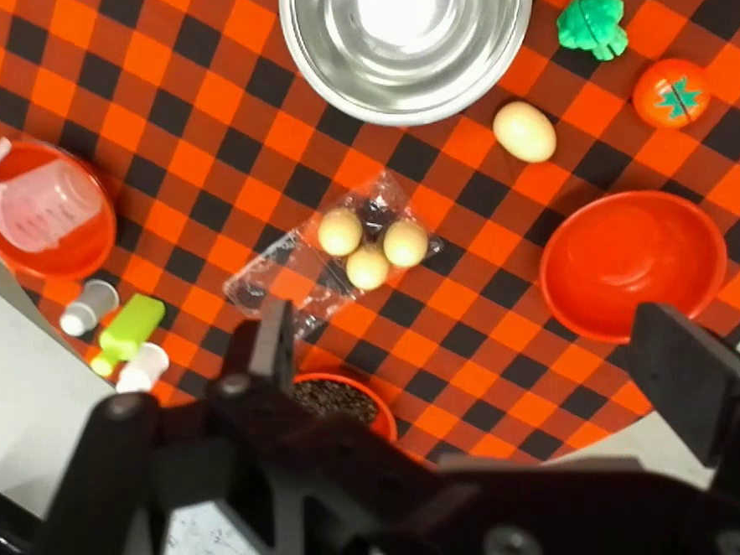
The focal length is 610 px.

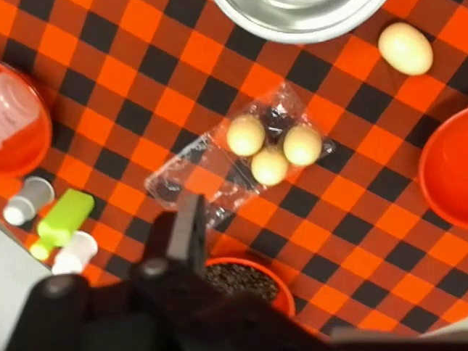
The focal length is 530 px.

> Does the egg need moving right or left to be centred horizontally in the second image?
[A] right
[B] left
[B]
